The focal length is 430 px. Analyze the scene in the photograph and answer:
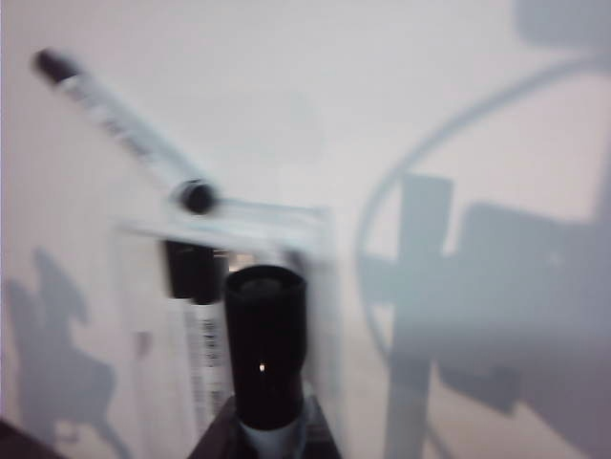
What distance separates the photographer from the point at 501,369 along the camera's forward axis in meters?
0.136

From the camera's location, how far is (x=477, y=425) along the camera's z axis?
144mm

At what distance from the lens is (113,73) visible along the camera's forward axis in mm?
227

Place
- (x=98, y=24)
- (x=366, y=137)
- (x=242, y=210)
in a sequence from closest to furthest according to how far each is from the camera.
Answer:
(x=366, y=137)
(x=242, y=210)
(x=98, y=24)

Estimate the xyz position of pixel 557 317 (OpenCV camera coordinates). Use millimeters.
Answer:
(69, 25, 123)

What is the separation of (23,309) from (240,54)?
1.104 feet

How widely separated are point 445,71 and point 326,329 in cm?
10.3

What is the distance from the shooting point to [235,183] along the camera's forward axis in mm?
190

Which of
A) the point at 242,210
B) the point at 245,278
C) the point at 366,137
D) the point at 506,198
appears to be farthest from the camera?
the point at 242,210

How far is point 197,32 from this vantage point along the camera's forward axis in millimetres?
185

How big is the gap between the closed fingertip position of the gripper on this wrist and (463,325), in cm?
7.3

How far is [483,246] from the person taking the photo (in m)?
0.132

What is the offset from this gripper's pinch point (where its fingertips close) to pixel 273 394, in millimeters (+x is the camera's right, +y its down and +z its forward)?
(2, -7, -16)

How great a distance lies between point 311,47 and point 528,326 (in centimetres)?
11.5

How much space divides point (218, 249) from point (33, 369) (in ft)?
1.026

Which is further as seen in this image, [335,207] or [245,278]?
[335,207]

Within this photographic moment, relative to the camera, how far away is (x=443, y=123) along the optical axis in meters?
0.132

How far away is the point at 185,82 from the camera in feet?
0.642

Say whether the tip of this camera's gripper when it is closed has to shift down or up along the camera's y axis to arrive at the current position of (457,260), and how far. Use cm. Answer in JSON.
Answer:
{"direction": "up", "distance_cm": 2.7}

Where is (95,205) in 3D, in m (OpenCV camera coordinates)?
(-0.132, -0.014, 0.267)

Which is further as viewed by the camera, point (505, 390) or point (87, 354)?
point (87, 354)

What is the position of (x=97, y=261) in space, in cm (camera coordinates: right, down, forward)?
(-13.7, 2.1, 28.0)

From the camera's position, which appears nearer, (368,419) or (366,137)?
(366,137)

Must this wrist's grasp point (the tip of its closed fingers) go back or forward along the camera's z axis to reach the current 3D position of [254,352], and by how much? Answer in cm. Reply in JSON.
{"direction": "back", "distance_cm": 1.8}

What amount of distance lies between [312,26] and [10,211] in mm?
321

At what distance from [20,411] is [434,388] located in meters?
0.474

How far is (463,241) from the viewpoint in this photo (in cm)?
13.5
